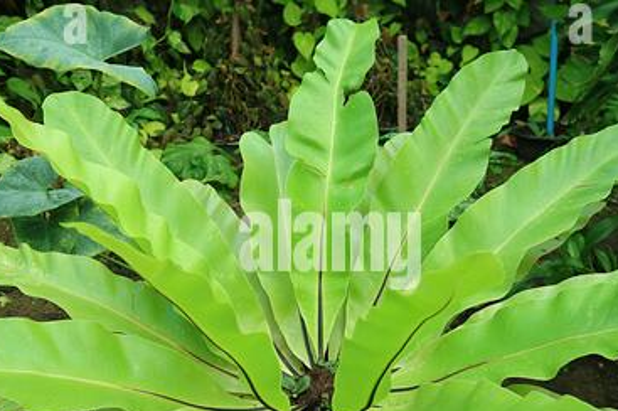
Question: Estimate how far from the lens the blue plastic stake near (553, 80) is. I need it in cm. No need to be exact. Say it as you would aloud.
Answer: Four hundred fourteen centimetres.

